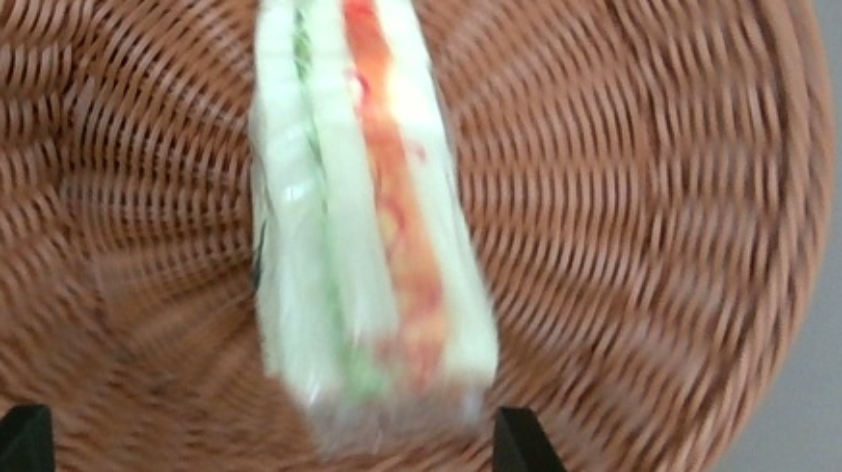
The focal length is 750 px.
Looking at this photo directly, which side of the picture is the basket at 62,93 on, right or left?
left
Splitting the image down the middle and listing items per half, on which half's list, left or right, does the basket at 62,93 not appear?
right
